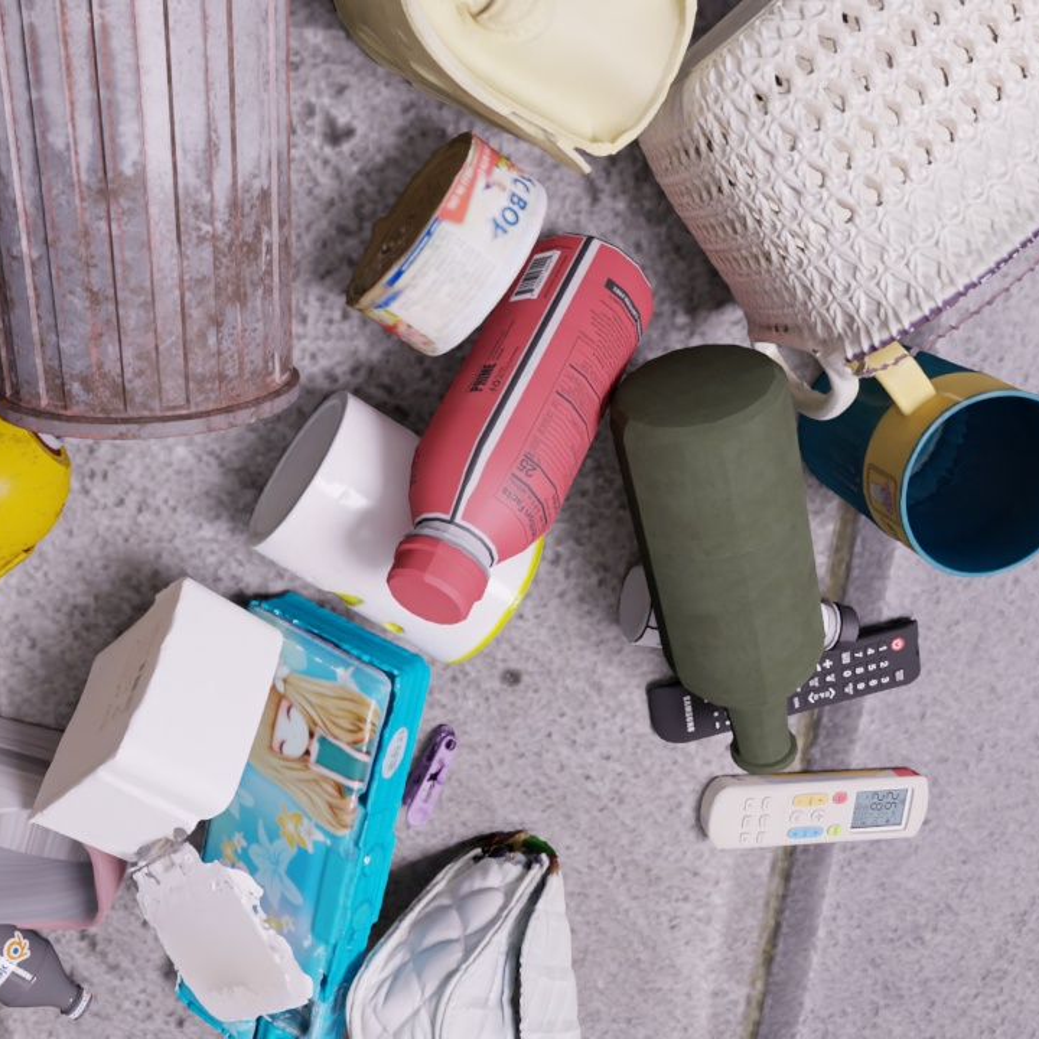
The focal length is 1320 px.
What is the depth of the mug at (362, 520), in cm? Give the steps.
Edges: (279, 458), (515, 611)
True size: about 12.4 cm
Size in pixels = sqrt((515 - 279)^2 + (611 - 458)^2) = 281 px
Depth = focal length * true size / size in pixels = 1320 * 12.4 / 281 = 58.2 cm
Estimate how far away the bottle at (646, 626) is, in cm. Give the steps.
Edges: (618, 597), (852, 642)
True size: about 11.7 cm
Size in pixels = sqrt((852 - 618)^2 + (642 - 597)^2) = 238 px
Depth = focal length * true size / size in pixels = 1320 * 11.7 / 238 = 64.9 cm
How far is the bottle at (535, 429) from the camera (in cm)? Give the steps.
Edges: (604, 241), (417, 616)
True size: about 17.0 cm
Size in pixels = sqrt((604 - 417)^2 + (616 - 241)^2) = 419 px
Depth = focal length * true size / size in pixels = 1320 * 17.0 / 419 = 53.6 cm
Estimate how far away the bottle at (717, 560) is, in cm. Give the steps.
Edges: (687, 348), (779, 771)
True size: about 18.8 cm
Size in pixels = sqrt((779 - 687)^2 + (771 - 348)^2) = 433 px
Depth = focal length * true size / size in pixels = 1320 * 18.8 / 433 = 57.3 cm
